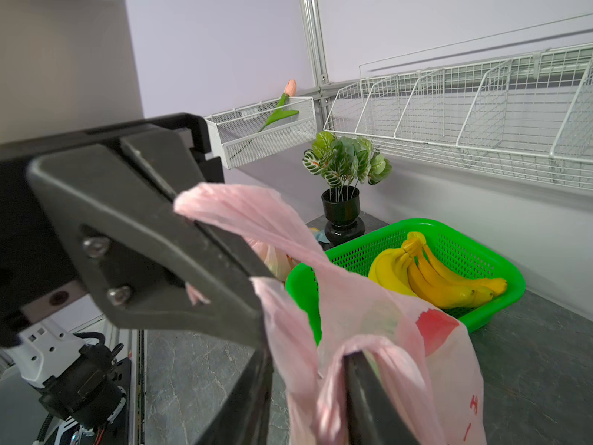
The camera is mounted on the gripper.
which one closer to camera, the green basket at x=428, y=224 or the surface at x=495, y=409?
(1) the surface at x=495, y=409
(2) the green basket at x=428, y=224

(1)

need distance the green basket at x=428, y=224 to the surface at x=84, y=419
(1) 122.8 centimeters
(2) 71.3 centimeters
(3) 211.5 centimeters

(2)

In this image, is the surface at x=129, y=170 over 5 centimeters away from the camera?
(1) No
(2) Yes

(2)

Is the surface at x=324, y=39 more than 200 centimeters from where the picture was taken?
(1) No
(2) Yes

(1)

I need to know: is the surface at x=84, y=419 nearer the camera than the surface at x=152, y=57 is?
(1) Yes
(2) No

(1)

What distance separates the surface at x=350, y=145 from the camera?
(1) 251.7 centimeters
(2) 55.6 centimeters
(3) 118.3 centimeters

(2)

